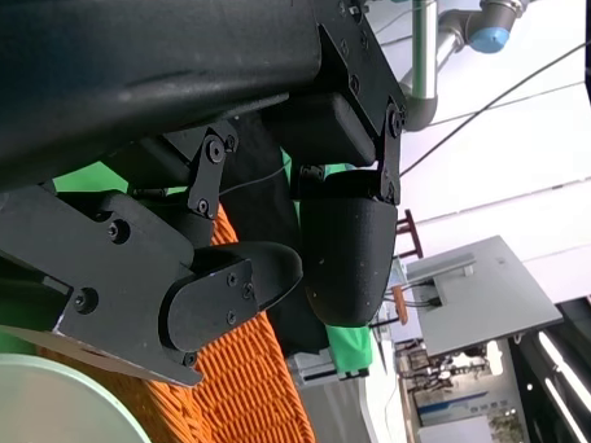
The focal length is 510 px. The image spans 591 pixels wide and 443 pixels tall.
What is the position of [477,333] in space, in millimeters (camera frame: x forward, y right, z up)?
(1271, 470, -289)

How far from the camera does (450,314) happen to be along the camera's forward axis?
1.382 m

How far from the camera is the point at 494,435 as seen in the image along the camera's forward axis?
4638 millimetres

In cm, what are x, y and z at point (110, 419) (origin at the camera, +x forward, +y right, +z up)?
(21.5, -7.6, -8.2)

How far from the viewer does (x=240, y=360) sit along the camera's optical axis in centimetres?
45.5

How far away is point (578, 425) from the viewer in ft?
15.040

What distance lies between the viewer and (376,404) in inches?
46.89

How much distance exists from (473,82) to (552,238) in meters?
0.758

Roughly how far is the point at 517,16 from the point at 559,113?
54.2 centimetres

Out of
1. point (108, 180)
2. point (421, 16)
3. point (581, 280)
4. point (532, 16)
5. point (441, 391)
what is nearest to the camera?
point (108, 180)

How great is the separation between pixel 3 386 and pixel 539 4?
1993 millimetres

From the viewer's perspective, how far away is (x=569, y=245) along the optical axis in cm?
209.1

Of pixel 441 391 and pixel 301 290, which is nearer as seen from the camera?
pixel 301 290

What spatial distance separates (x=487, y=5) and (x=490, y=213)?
81.4 cm

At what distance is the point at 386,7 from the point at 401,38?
0.140 meters

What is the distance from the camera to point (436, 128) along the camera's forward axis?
1.966 m

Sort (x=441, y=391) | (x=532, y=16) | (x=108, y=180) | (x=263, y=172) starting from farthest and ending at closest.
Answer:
1. (x=441, y=391)
2. (x=532, y=16)
3. (x=263, y=172)
4. (x=108, y=180)

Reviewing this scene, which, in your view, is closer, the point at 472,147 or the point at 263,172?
the point at 263,172

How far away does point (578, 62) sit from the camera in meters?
1.823

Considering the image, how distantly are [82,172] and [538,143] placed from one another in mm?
1899

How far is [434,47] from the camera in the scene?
4.517 ft

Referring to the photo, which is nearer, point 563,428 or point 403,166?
point 403,166

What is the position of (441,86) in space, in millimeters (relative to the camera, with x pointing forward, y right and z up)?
(1883, 557, 517)
